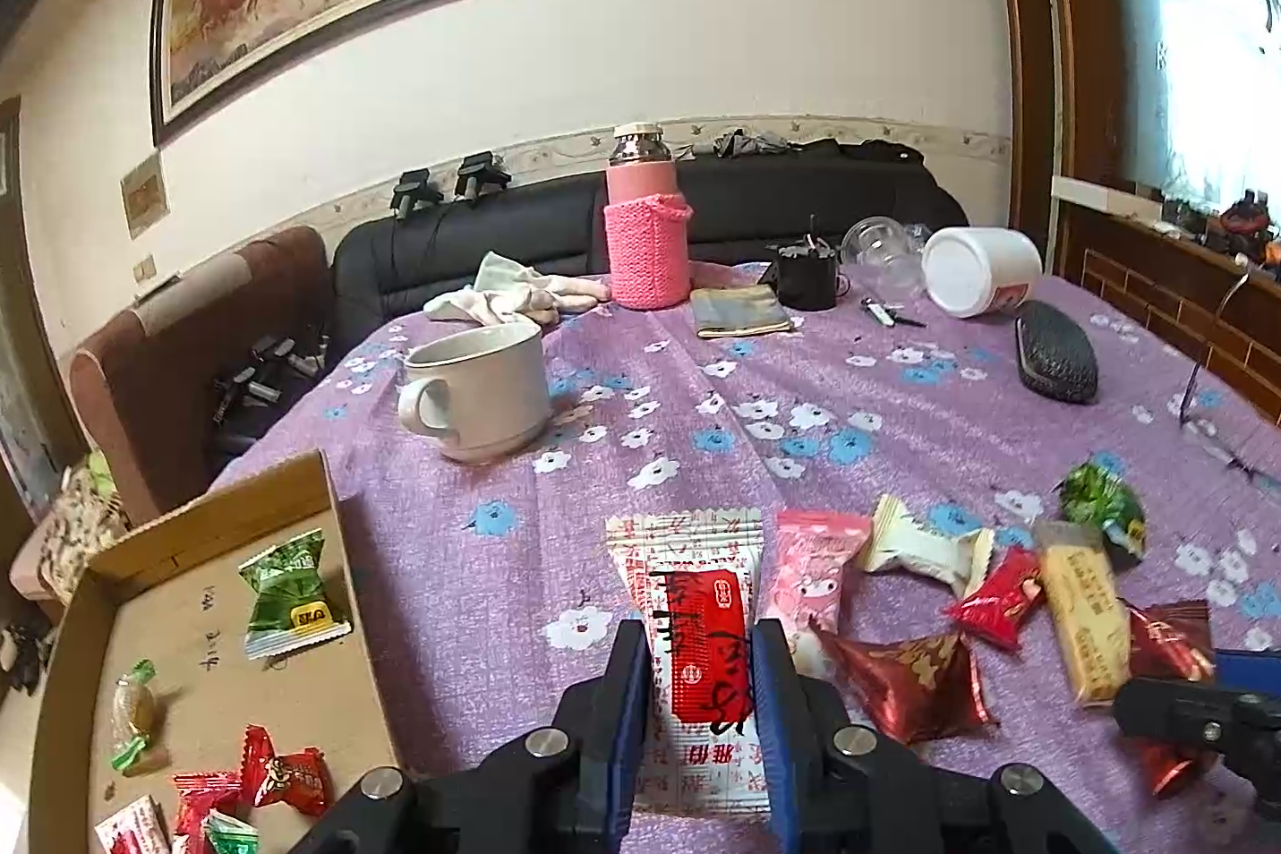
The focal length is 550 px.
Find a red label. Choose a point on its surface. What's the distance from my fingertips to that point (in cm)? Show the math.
Where the fingertips would meet: pixel (699, 634), depth ~ 13.1 cm
Red label: pixel (705, 606), depth ~ 11.9 cm
Forward = object depth - fingertip depth = 11.9 - 13.1 = -1.2 cm
Right of the fingertips ~ 0.1 cm
Down from the fingertips ~ -0.9 cm
Straight-line distance = sqrt(forward**2 + right**2 + down**2) = sqrt((-1.2)**2 + 0.1**2 + (-0.9)**2) = 1.5 cm
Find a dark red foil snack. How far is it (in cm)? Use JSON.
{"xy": [919, 691], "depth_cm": 14.4}
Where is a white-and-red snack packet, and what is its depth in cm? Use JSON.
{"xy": [686, 566], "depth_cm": 12.8}
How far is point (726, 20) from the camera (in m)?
1.169
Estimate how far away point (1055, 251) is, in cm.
119.0
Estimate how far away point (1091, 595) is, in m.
0.174
